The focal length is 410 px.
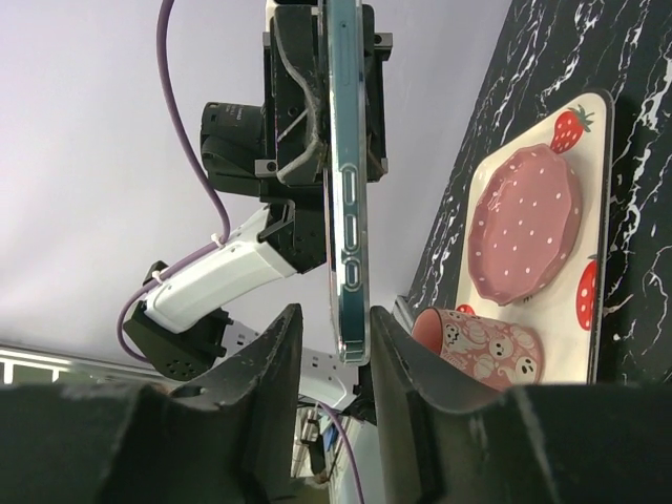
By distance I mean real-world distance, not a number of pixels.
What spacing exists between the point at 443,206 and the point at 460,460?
2.476 ft

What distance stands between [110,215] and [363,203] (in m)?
0.80

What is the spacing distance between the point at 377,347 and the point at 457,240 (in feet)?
1.98

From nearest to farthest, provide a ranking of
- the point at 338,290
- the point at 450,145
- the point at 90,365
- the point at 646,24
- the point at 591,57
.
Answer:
1. the point at 338,290
2. the point at 646,24
3. the point at 591,57
4. the point at 450,145
5. the point at 90,365

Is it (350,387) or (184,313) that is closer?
(184,313)

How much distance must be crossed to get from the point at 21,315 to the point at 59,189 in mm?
292

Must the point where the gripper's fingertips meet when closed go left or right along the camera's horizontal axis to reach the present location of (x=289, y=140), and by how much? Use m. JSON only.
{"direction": "left", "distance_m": 0.026}

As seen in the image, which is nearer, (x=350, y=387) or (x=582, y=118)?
(x=582, y=118)

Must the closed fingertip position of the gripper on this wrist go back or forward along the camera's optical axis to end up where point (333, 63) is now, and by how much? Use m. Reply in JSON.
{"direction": "back", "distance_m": 0.021}

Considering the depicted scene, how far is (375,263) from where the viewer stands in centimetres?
87.6

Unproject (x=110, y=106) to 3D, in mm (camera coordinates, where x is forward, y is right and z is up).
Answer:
(721, -407, 266)

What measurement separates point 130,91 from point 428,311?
0.64 meters

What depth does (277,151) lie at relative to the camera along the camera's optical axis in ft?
0.76

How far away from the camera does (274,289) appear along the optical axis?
877 millimetres

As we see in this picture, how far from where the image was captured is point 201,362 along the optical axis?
18.80 inches

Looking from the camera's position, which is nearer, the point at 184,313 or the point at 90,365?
the point at 184,313

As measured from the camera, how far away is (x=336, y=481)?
3.338 ft

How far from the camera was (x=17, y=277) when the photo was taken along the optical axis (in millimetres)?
814

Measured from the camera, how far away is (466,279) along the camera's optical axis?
1.972 ft

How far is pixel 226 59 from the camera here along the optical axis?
2.341 feet

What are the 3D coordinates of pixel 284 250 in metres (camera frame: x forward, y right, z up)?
(0.375, -0.051, 0.005)

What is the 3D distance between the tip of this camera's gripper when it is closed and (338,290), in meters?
0.02

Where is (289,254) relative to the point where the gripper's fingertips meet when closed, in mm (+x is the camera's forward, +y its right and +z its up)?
(227, -45, 21)

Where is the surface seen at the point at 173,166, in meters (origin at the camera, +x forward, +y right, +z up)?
(0.766, -0.311, 0.168)

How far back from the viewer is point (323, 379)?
0.55 m

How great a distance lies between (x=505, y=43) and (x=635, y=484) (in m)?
0.79

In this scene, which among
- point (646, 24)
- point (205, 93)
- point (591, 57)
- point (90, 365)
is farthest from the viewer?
point (90, 365)
